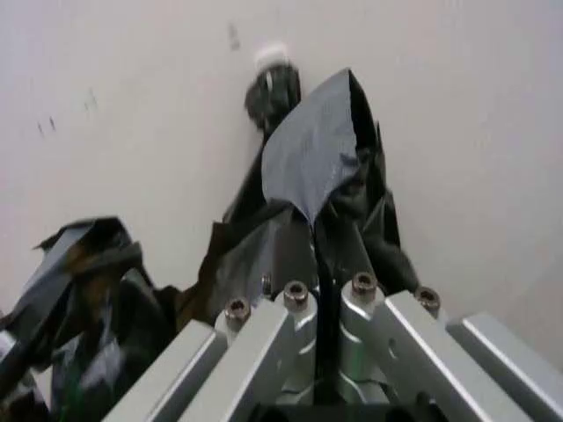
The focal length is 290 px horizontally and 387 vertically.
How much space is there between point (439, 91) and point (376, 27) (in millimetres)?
112

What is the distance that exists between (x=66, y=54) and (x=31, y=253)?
35.2 centimetres

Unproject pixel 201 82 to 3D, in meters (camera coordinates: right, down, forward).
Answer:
(-0.125, -0.159, 0.462)

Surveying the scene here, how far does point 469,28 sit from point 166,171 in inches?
19.38

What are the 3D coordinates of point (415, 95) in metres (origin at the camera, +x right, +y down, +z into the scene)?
(0.196, -0.127, 0.408)

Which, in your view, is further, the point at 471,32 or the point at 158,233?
the point at 158,233

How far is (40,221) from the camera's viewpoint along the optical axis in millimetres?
597

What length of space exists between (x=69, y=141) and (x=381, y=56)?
56.1 cm

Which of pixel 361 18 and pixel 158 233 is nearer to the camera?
pixel 361 18

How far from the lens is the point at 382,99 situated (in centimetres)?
41.7

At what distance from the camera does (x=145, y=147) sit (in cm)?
50.9

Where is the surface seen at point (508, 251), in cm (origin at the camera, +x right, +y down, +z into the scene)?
(35.4, 4.5, 43.6)

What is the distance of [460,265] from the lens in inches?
17.91

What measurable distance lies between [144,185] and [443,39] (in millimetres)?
513

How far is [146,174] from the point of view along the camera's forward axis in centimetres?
52.2

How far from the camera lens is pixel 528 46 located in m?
0.369

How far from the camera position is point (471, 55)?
1.258 ft

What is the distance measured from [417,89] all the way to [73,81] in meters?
0.575

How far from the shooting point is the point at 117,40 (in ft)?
1.545

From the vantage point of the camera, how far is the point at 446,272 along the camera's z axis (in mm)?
461
